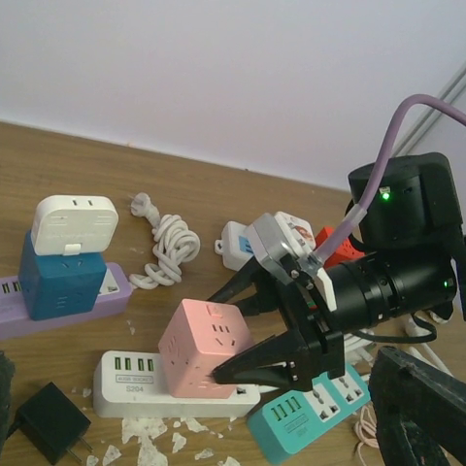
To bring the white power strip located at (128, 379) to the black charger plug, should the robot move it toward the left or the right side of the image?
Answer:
left
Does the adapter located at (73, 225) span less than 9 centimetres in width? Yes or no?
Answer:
yes
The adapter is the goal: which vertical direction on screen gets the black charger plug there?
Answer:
up
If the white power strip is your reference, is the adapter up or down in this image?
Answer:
up
